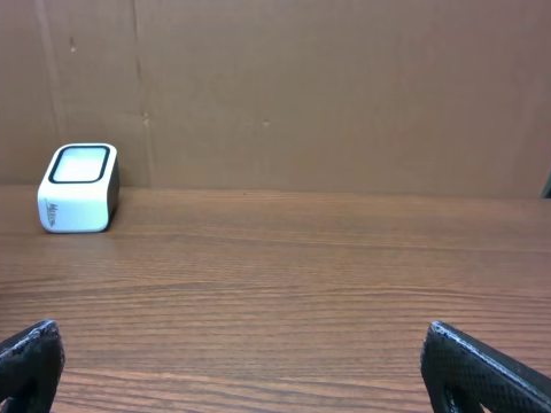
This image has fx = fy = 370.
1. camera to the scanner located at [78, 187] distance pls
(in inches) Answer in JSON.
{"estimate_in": 18.3}
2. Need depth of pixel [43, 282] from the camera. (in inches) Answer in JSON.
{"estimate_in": 15.1}
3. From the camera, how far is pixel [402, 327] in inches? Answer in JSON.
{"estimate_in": 14.4}
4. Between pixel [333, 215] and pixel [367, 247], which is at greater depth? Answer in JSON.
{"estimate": "pixel [333, 215]"}
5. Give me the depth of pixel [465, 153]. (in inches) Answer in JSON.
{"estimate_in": 24.8}
